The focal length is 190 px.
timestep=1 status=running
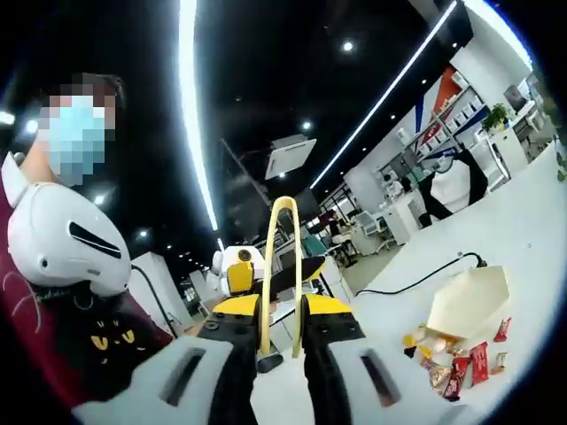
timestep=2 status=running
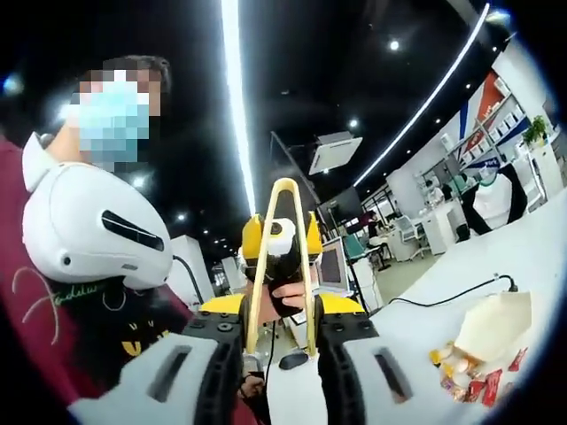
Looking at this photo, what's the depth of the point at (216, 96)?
Approx. 1.77 metres
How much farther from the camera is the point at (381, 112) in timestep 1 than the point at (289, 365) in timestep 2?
3.28 metres
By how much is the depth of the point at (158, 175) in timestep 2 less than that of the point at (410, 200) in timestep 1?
0.48 metres
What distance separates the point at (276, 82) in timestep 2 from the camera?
Approx. 1.87 metres
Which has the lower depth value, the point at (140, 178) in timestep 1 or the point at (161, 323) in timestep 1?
The point at (140, 178) in timestep 1
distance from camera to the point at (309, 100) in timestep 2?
Approx. 2.27 metres
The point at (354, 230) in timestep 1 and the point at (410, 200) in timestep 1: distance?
Approx. 1.49 metres
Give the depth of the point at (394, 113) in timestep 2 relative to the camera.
Approx. 2.85 metres
